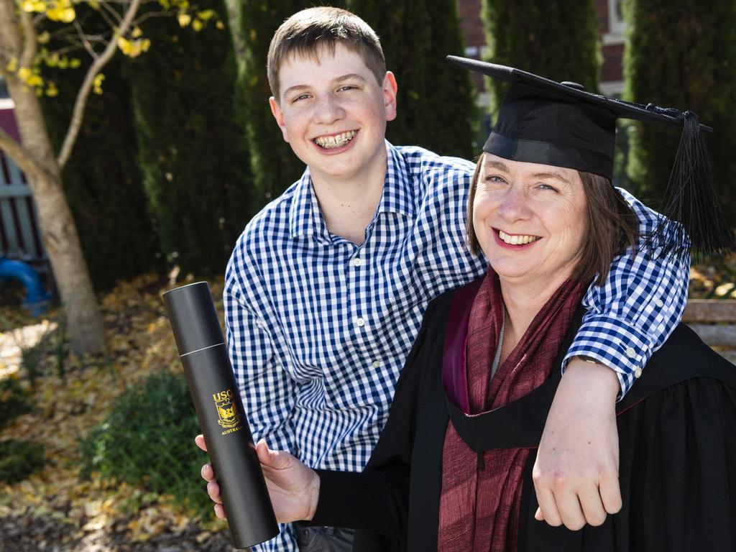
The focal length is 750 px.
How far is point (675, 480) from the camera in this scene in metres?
1.54

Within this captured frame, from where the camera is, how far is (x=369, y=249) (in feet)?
7.22

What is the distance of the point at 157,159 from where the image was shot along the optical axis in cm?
647

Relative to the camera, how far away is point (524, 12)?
560 centimetres

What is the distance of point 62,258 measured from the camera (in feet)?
18.6

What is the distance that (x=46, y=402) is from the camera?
515cm

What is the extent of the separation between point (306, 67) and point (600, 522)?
1.42m

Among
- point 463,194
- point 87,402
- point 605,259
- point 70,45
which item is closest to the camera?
point 605,259

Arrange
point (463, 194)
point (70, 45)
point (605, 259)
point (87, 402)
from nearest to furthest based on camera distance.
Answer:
point (605, 259), point (463, 194), point (87, 402), point (70, 45)

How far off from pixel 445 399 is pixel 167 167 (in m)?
5.27

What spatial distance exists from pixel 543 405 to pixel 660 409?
0.24m

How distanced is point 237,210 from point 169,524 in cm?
330

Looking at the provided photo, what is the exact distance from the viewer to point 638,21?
5.54 meters

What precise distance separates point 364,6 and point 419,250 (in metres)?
3.78

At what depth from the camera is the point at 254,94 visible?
599 cm

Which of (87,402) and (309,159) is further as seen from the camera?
(87,402)

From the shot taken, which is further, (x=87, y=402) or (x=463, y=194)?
(x=87, y=402)

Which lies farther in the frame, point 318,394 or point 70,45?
point 70,45

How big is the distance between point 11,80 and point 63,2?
1.16 metres

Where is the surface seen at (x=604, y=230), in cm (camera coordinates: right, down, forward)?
(52, -10, 165)

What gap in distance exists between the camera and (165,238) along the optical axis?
6.68m

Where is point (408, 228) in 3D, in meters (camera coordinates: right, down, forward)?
(0.12, -0.14, 2.19)

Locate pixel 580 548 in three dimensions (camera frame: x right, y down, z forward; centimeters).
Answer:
(45, 58, 158)
